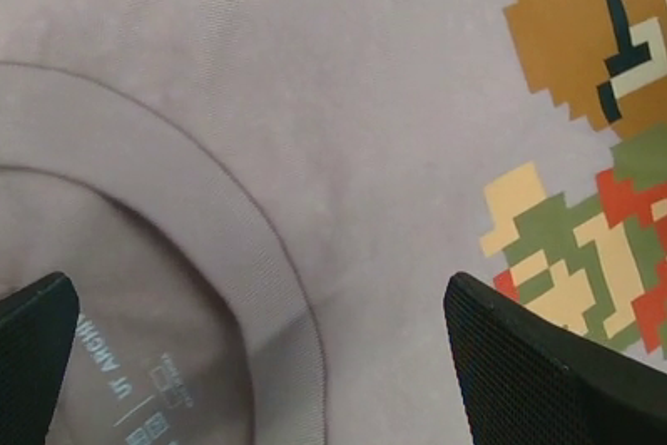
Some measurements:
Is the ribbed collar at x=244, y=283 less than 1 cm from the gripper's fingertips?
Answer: No
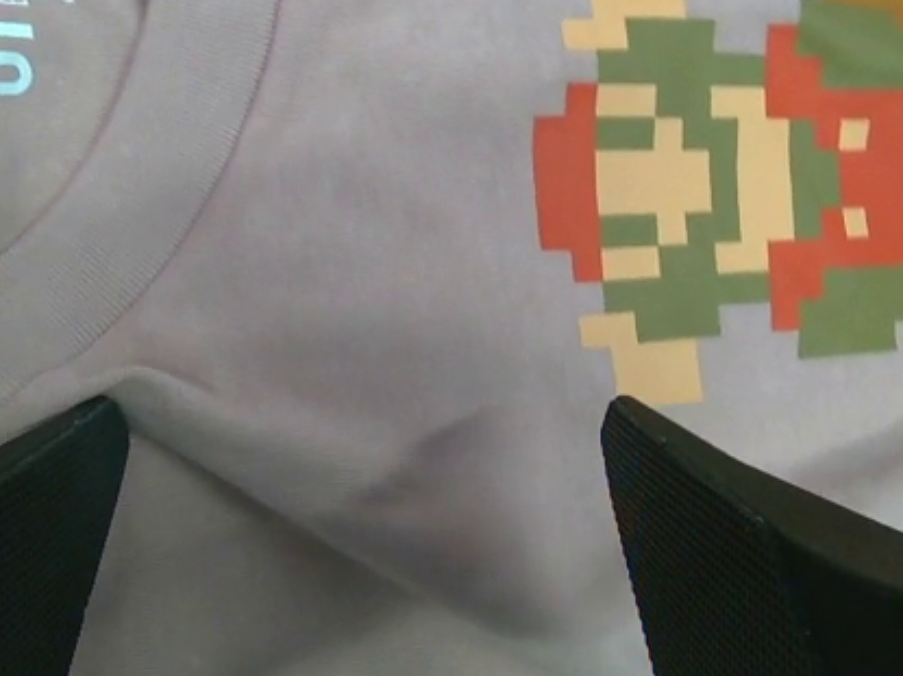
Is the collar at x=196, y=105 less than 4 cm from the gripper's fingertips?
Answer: No
